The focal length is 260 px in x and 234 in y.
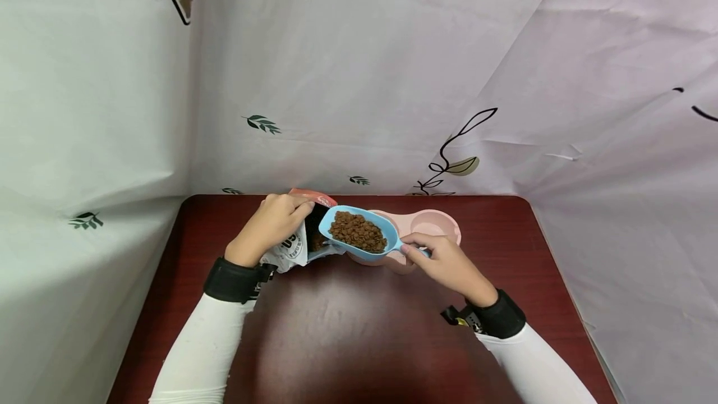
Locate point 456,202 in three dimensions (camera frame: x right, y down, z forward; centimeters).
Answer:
(31.0, 0.0, 82.3)

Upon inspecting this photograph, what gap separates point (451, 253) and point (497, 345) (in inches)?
6.01

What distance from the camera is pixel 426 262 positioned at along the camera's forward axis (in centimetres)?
38.9

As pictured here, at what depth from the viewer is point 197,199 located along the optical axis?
27.25 inches

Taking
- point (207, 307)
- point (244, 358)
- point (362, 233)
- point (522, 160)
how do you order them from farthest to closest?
point (522, 160), point (244, 358), point (362, 233), point (207, 307)

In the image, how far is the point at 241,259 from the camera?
360mm

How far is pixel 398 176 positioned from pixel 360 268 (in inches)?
10.59

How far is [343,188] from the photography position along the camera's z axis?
70.1 centimetres

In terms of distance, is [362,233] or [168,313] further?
[168,313]

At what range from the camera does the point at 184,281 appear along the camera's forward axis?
0.587m

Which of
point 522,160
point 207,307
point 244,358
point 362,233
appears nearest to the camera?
point 207,307

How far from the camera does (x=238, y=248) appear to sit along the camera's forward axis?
36.6 cm

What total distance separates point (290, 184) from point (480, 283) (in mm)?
504

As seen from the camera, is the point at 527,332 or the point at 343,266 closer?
the point at 527,332

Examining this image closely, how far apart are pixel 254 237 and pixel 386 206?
517 millimetres

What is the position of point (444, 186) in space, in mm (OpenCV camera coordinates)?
(233, -47, 707)

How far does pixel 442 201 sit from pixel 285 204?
57.0 cm

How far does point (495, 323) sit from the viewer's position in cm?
36.3

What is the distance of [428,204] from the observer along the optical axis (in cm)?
83.5

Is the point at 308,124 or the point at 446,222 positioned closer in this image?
the point at 308,124

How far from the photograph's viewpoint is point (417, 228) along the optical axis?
0.657m

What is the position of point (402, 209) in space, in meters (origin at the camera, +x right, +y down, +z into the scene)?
(0.141, 0.026, 0.837)

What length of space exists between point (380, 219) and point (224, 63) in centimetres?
34.2
